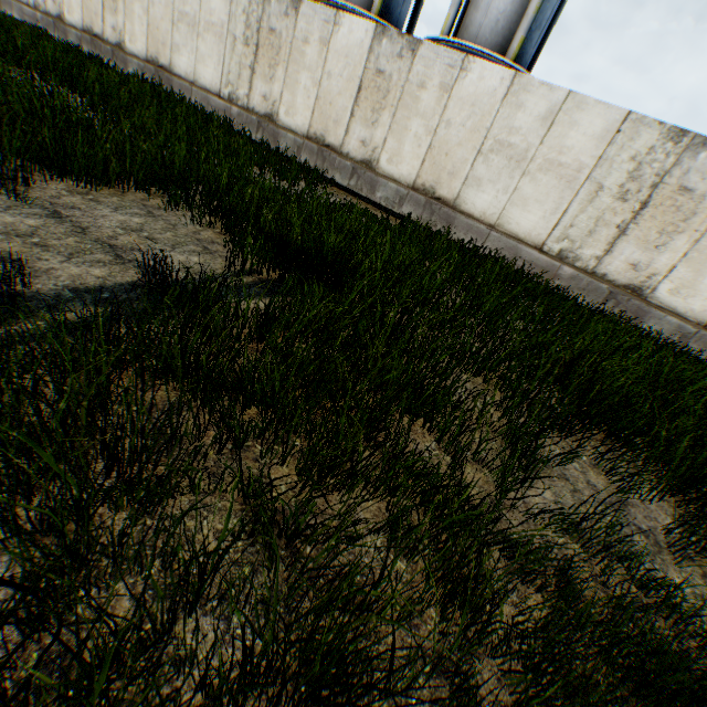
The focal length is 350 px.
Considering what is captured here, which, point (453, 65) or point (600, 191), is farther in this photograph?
point (453, 65)

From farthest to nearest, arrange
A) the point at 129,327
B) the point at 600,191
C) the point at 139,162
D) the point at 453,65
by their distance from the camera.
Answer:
the point at 453,65, the point at 600,191, the point at 139,162, the point at 129,327

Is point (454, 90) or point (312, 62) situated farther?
point (312, 62)

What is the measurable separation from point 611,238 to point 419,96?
222 inches

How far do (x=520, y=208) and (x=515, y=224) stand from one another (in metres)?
0.38

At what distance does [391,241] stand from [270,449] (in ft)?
15.5

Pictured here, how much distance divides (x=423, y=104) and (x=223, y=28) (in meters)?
6.98

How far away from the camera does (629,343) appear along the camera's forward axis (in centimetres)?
518

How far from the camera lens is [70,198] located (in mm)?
3979

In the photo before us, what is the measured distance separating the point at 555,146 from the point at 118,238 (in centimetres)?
867

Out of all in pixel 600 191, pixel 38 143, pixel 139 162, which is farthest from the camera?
pixel 600 191

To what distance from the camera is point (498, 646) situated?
65.7 inches

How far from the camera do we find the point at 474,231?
9.07 meters

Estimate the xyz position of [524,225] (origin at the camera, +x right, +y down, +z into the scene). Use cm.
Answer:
(412, -308, 853)

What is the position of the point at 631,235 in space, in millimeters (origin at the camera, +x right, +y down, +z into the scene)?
(5999, -2540, 7633)

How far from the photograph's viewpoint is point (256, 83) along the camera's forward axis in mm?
10695

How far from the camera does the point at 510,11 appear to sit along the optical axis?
1208 centimetres

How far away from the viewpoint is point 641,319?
7992mm

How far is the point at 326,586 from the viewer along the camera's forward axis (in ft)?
5.30

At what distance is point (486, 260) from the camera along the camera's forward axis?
8055 mm

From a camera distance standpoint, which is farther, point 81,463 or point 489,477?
point 489,477

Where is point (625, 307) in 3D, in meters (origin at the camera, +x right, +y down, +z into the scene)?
(6.20, -1.04, 8.05)

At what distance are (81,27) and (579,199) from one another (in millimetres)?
18648
